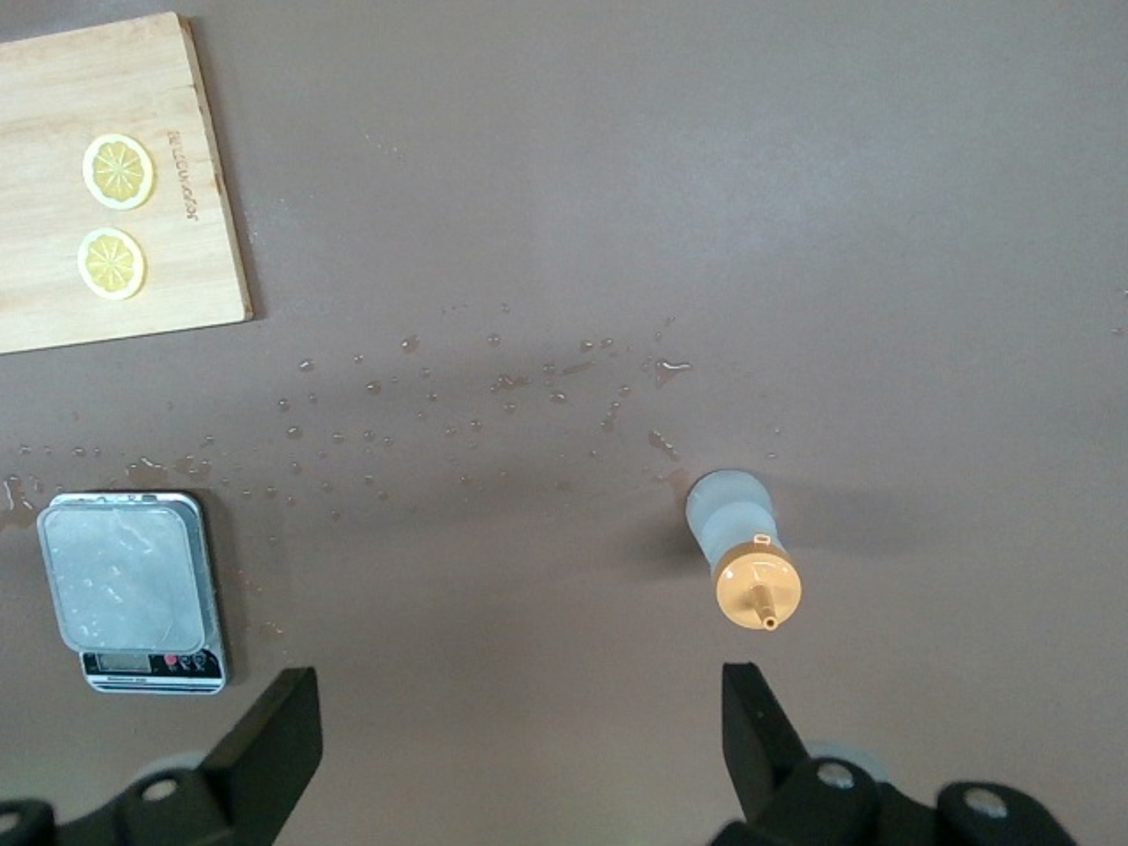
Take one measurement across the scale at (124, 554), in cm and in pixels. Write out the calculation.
Physical size ≈ 15.0 cm
Edges: (56, 606), (211, 582)
Apparent size = √((211 - 56)² + (606 - 582)²) = 157 px
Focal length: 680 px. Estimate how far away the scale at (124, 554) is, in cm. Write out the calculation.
Depth = focal length × physical size / apparent size = 680 × 15.0 / 157 = 65.0 cm
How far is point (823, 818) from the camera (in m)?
0.09
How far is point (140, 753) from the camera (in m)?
0.70
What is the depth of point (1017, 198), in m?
0.51
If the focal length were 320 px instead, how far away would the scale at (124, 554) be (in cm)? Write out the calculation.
Depth = focal length × physical size / apparent size = 320 × 15.0 / 157 = 30.6 cm
